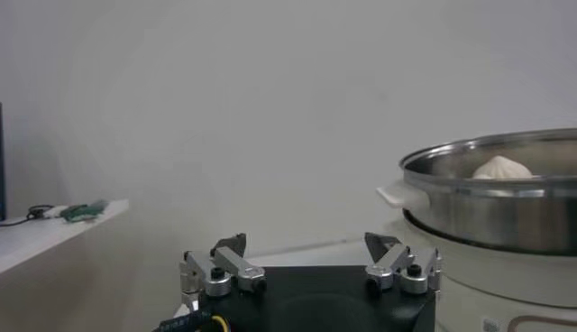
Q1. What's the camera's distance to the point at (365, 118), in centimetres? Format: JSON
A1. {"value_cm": 65.6}

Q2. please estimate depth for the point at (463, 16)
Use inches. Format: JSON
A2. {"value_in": 24.0}

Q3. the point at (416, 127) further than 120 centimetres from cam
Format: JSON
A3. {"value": false}

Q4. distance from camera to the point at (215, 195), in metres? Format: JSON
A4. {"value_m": 0.707}

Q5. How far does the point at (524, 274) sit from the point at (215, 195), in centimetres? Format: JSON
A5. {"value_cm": 58.9}

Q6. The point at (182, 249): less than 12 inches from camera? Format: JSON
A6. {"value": false}

